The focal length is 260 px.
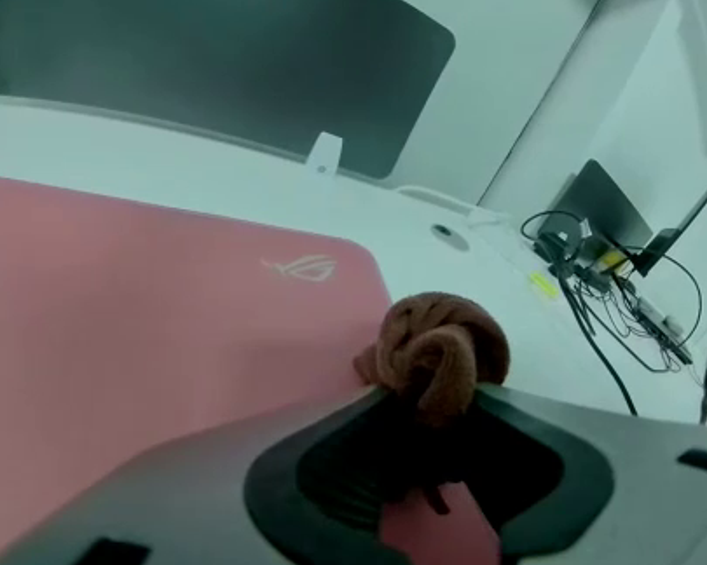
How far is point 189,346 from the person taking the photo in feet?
0.44

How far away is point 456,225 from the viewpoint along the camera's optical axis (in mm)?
414

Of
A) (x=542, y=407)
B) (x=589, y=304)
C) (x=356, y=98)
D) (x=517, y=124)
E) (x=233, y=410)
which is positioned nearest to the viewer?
(x=542, y=407)

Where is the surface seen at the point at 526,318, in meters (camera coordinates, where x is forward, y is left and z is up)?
(0.265, -0.200, -0.046)

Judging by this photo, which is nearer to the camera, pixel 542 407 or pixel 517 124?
pixel 542 407

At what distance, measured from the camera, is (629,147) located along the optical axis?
16.86 inches

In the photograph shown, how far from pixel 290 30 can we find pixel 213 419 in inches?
14.40

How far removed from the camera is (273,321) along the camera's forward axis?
16.3 cm

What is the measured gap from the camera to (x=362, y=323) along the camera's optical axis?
0.18 metres

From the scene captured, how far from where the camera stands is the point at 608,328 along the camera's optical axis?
322mm

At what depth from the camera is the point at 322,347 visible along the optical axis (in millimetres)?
160

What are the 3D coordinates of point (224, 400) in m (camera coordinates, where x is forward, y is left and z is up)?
(0.121, 0.062, -0.055)

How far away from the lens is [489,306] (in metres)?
0.26

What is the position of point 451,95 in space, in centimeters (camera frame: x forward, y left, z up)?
(51.9, -21.6, 46.1)

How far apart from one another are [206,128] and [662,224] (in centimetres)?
169.6

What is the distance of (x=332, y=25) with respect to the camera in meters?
0.23

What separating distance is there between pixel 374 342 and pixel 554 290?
33.7 cm

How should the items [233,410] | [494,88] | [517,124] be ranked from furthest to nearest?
1. [517,124]
2. [494,88]
3. [233,410]

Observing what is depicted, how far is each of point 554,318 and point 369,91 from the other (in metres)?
0.40

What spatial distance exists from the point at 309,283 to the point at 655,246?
0.77 meters

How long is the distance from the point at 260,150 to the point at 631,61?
85.7 centimetres

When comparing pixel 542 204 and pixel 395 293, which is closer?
pixel 395 293

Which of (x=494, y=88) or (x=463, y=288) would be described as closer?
(x=463, y=288)
